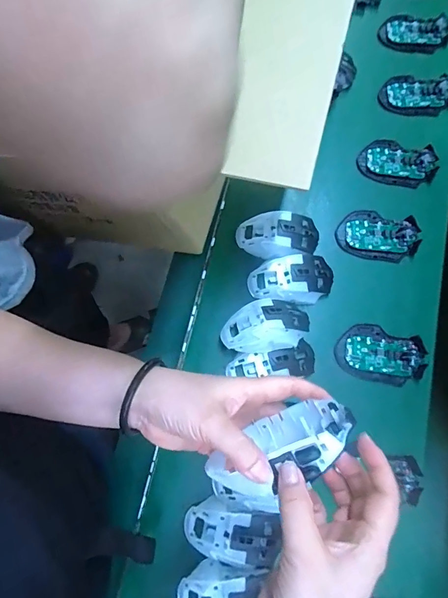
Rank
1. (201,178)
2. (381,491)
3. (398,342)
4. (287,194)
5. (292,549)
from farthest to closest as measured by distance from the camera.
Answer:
(287,194) > (398,342) > (381,491) > (292,549) > (201,178)

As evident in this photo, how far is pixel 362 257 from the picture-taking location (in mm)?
568

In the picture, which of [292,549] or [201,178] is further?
[292,549]

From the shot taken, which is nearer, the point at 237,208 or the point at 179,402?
the point at 179,402

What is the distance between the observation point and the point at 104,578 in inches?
13.73

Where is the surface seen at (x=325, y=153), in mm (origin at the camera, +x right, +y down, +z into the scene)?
(159, -227, 605)

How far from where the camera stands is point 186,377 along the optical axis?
29.1 cm

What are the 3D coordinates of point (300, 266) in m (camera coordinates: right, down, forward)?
(0.104, -0.045, 0.527)

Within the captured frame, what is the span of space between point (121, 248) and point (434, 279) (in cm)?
103.5

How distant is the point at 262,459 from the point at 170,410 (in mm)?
70

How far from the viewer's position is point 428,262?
1.852ft

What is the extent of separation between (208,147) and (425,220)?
0.541m

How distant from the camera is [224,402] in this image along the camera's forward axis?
0.279 meters

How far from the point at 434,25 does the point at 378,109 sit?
182mm

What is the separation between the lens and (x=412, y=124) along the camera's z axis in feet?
2.058

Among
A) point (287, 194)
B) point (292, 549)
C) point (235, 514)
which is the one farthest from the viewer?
point (287, 194)

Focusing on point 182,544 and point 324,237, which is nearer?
point 182,544

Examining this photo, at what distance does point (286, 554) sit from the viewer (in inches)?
9.21

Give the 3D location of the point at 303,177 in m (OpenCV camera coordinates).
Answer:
(0.070, -0.106, 0.339)

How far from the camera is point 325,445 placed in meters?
0.255

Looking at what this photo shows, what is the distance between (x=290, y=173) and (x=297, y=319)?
224mm

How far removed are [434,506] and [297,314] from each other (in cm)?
29.8

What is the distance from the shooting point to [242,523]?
448 millimetres
